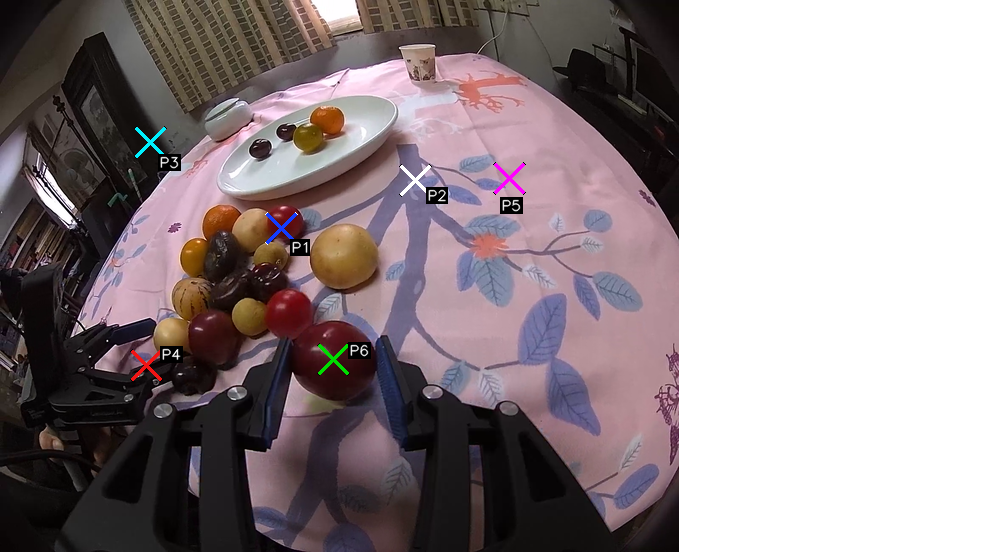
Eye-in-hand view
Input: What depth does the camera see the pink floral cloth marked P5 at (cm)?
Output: 18.3 centimeters, roughly.
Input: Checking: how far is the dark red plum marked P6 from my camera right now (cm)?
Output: About 10.5 centimeters.
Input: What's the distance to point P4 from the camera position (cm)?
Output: I'd estimate 14.3 centimeters.
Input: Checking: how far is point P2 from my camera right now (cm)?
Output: Roughly 22.2 centimeters.
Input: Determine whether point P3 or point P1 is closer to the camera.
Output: Closer: point P1
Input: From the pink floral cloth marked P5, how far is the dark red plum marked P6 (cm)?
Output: approx 21.3 centimeters
